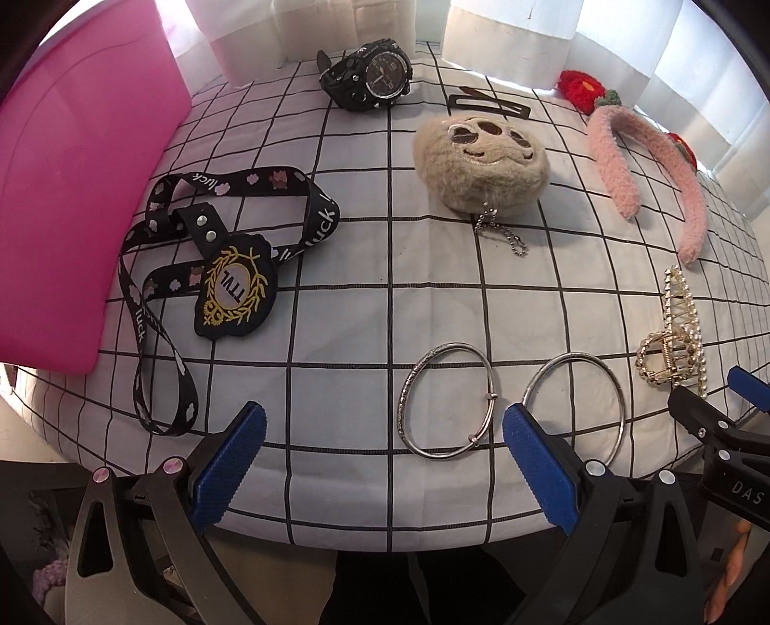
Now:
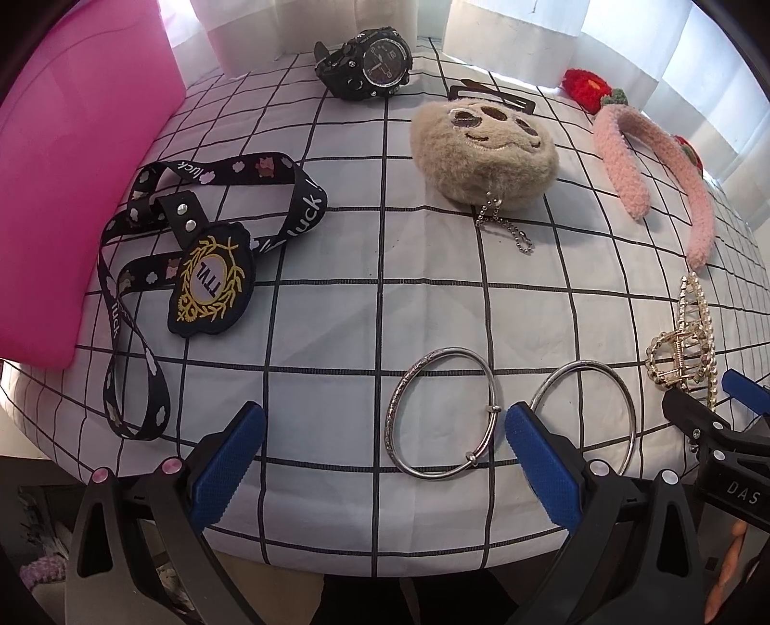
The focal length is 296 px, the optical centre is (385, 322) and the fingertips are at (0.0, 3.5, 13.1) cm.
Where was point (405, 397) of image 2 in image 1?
[415, 387]
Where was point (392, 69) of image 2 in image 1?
[394, 81]
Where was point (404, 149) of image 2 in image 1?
[407, 160]
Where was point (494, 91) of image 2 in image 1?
[491, 97]
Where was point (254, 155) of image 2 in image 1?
[268, 168]
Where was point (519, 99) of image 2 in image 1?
[514, 105]
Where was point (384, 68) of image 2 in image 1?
[385, 80]
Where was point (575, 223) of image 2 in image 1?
[567, 226]
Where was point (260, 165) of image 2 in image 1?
[273, 178]
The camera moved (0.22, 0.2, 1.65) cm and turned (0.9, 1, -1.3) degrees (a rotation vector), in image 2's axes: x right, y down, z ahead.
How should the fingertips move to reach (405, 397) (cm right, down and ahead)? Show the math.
Match in image 1: (415, 387)
Lens distortion: small
Without the rotation = (415, 387) rotated by (-0.9, -1, 1.3) degrees = (408, 392)
Disparity in y = 392 - 397 = -5 px, too small to triangulate
Estimated depth ≈ 11.3 cm
Right of the camera = (x - centre x) × depth / focal length = (405 - 385) × 11.3 / 296 = 0.8 cm
Down from the camera = (y - centre y) × depth / focal length = (397 - 322) × 11.3 / 296 = 2.9 cm
Offset = (right, down, depth) - fingertips = (0.8, 2.9, 11.3) - (0.0, 3.5, 13.1) = (0.8, -0.6, -1.8) cm
Between the fingers? yes
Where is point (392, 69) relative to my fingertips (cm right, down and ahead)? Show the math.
Match in image 1: (394, 81)
Lens distortion: too large to triangulate
Estimated depth ≈ 14.8 cm
Right of the camera ≈ 0.5 cm
Down from the camera ≈ -17.4 cm
Offset = (right, down, depth) - fingertips = (0.5, -17.4, 14.8) - (0.0, 3.5, 13.1) = (0.5, -20.9, 1.7) cm
Between the fingers? no
